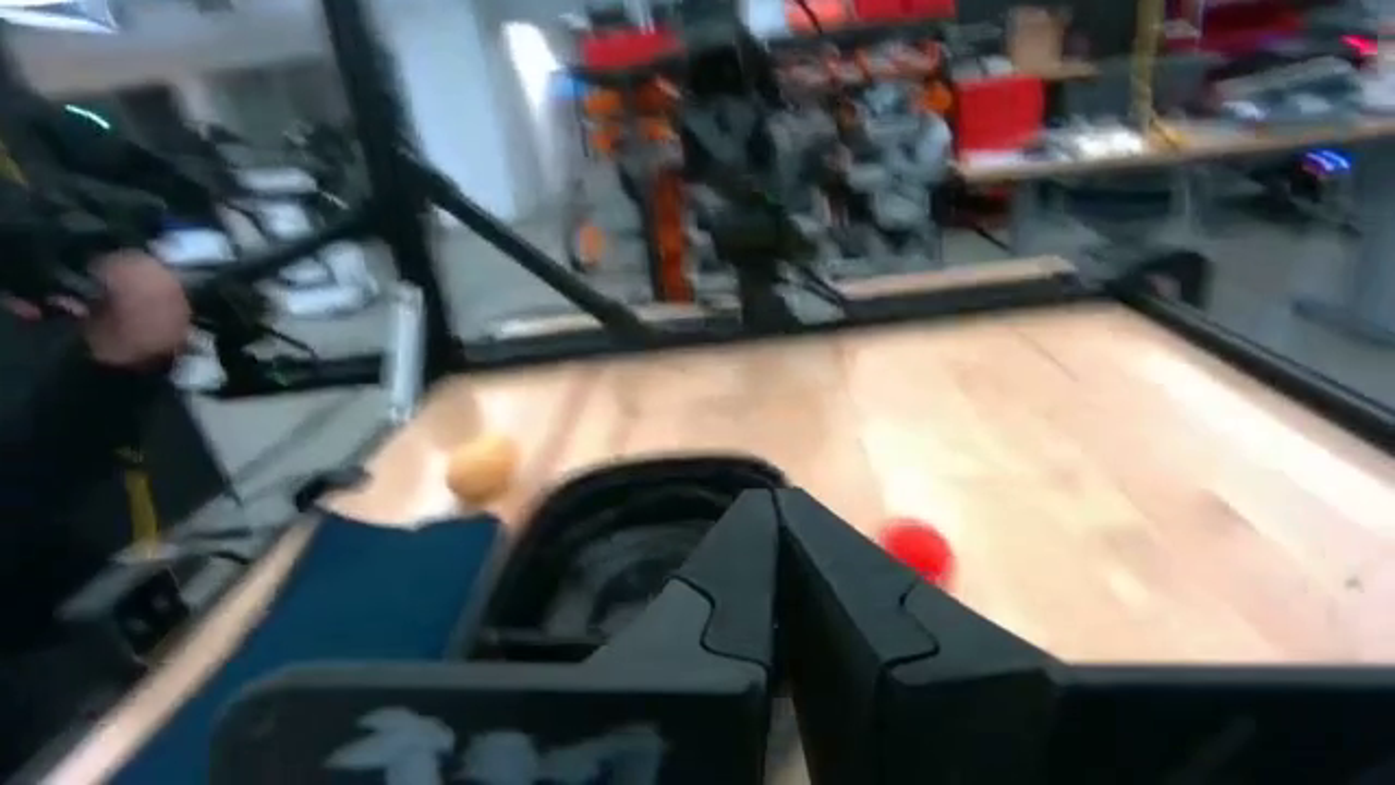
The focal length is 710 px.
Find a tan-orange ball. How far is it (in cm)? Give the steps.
Position in the image: (482, 465)
Edge pixels: (447, 469), (515, 469)
Apparent size = 515 − 447 = 68 px
Physical size ≈ 4.7 cm
Depth = focal length × physical size / apparent size = 710 × 4.7 / 68 = 49.1 cm
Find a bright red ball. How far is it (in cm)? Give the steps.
Position in the image: (912, 541)
Edge pixels: (888, 525), (951, 568)
Apparent size = √((951 − 888)² + (568 − 525)²) = 76 px
Physical size ≈ 3.7 cm
Depth = focal length × physical size / apparent size = 710 × 3.7 / 76 = 34.6 cm
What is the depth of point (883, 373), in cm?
62.4
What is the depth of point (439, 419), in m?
0.650
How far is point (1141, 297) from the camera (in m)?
0.679
